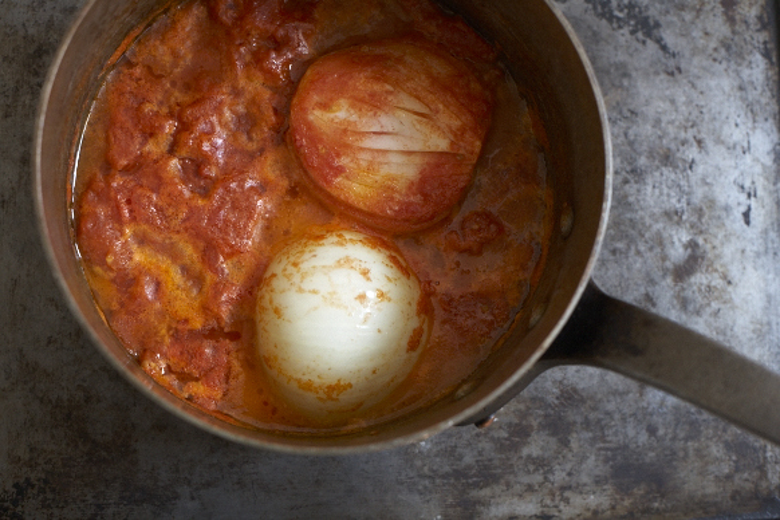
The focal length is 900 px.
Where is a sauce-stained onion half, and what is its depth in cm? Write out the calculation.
Location: (392, 130)
Edges: (295, 98), (475, 160)
Size in pixels = sqrt((475 - 295)^2 + (160 - 98)^2) = 190 px
True size ≈ 7.2 cm
Depth = focal length * true size / size in pixels = 900 * 7.2 / 190 = 34.1 cm
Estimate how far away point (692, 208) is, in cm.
38.9
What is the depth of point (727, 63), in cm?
39.7
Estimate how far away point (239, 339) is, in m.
0.335
